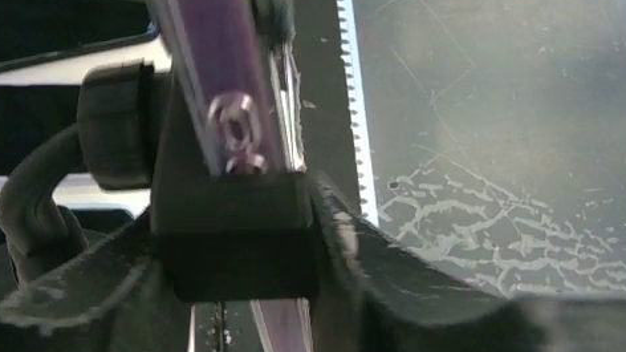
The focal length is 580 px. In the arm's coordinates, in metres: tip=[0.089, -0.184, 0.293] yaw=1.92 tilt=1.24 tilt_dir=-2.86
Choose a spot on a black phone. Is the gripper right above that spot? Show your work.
Black phone: pixel (0, 120)
Where the gripper would land: (182, 273)
Error right in the picture ~ -0.135 m
Error up in the picture ~ 0.105 m
Picture right, in the arm's axes = (cos(yaw), sin(yaw)) = (cos(1.92), sin(1.92)) = (-0.342, 0.940)
Picture up, in the arm's axes = (-sin(yaw), cos(yaw)) = (-0.940, -0.342)
Move = error right * picture right + error up * picture up = -0.135 * (-0.342, 0.940) + 0.105 * (-0.940, -0.342) = (-0.053, -0.163) m
New position = tip + move = (0.089, -0.184) + (-0.053, -0.163) = (0.036, -0.347) m
Distance to move = sqrt((-0.053)**2 + (-0.163)**2) = 0.171 m
Lined up (within 0.02 m)? 0.171 >= 0.02, so no
